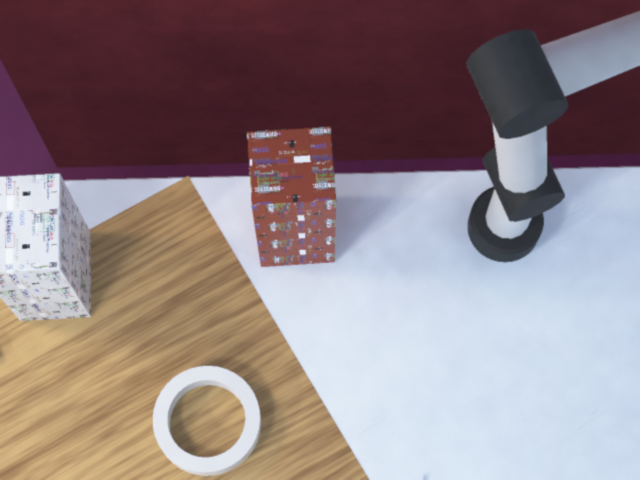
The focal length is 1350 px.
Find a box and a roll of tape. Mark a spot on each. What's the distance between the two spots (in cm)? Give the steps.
Box: at (43, 249), depth ≈ 120.6 cm
Roll of tape: at (183, 387), depth ≈ 131.7 cm
Difference in the image plane ≈ 17.8 cm
Depth difference = 131.7 − 120.6 = 11.1 cm
Total distance = √(difference in the image plane² + depth difference²) = √(17.8² + 11.1²) = 21.0 cm
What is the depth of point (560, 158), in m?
2.062
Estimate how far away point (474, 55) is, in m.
1.010
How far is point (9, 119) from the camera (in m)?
2.085
